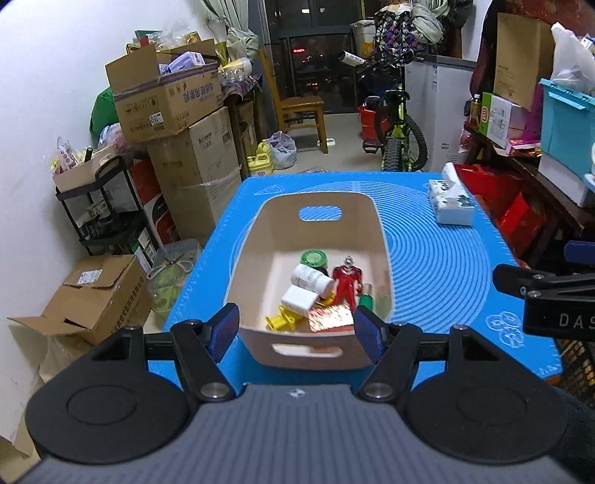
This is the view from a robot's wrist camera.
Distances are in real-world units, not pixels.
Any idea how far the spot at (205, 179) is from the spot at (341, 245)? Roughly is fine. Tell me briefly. 80 cm
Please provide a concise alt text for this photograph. A gripper faces a beige bin of assorted small items on a blue mat in a cluttered room.
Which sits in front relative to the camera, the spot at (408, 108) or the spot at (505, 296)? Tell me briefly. It's the spot at (505, 296).
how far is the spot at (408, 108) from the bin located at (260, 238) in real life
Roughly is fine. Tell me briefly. The distance is about 190 cm.
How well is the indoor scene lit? Brightly and fairly evenly
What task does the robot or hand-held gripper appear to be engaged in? It appears to be picking up or sorting small objects in a container.
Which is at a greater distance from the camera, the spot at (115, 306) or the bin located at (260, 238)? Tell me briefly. Farther: the spot at (115, 306)
